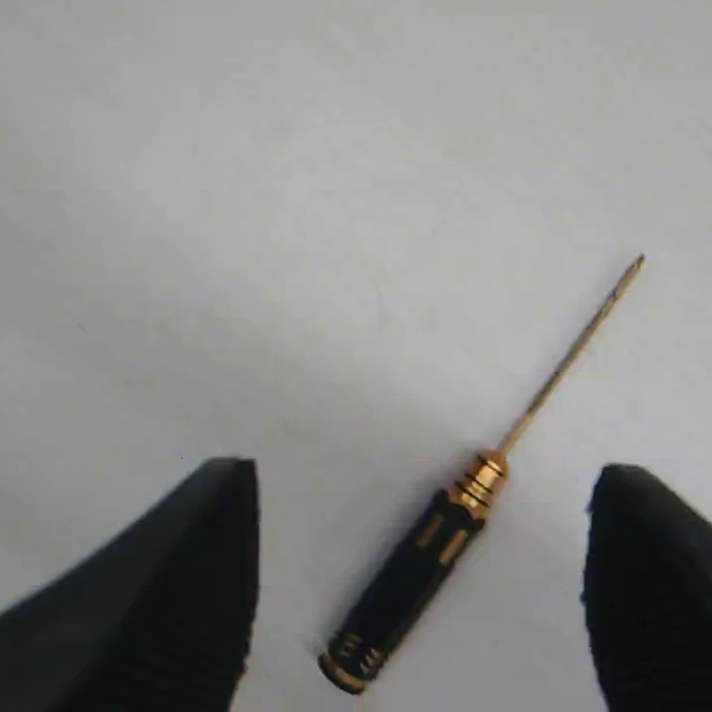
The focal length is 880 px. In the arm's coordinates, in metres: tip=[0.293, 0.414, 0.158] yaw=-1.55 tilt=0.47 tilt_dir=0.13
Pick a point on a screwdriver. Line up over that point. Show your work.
Screwdriver: pixel (455, 524)
Spot straight below the gripper: (439, 458)
Error right in the image ≈ 0.005 m
Error up in the image ≈ -0.020 m
Image right, in the arm's axes = (cos(yaw), sin(yaw)) = (cos(-1.55), sin(-1.55)) = (0.021, -1.000)
Image up, in the arm's axes = (-sin(yaw), cos(yaw)) = (1.000, 0.021)
Move = error right × image right + error up × image up = 0.005 × (0.021, -1.000) + (-0.020) × (1.000, 0.021) = (-0.020, -0.005) m
Target = tip + move = (0.293, 0.414) + (-0.020, -0.005) = (0.273, 0.409) m
Length of the move = √((-0.020)² + (-0.005)²) = 0.021 m
Already lined up (within 0.02 m)? 0.021 ≥ 0.02, so no
